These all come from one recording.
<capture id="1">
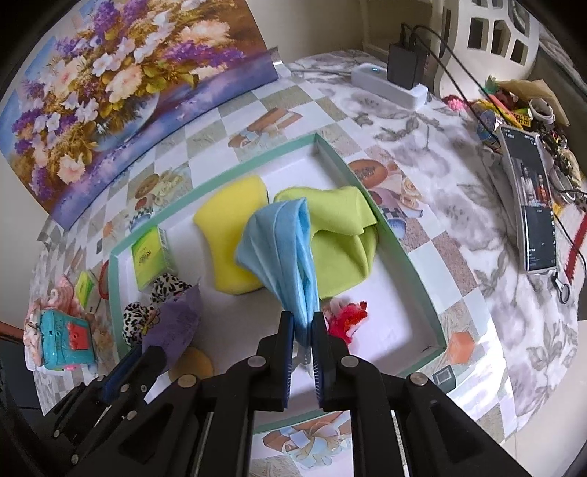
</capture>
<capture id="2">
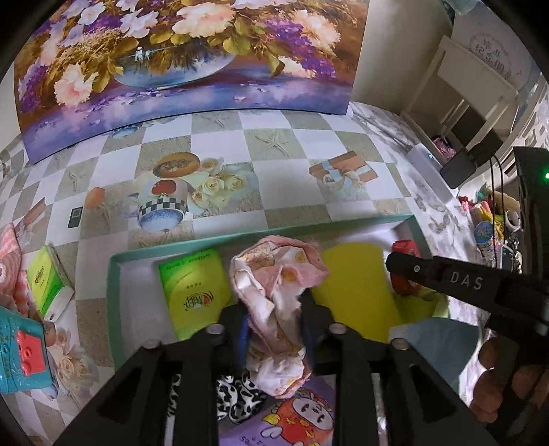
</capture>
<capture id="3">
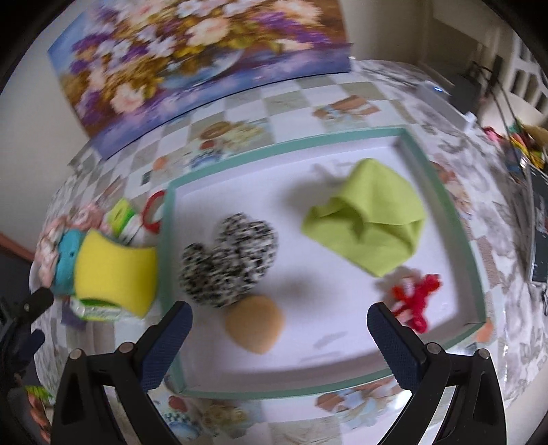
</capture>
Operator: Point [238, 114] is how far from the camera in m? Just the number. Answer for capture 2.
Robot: 0.260
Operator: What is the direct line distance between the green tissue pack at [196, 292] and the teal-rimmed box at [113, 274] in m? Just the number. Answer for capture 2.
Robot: 0.069
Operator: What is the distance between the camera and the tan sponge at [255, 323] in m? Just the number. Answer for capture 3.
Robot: 0.164
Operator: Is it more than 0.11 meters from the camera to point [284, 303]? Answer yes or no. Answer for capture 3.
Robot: yes
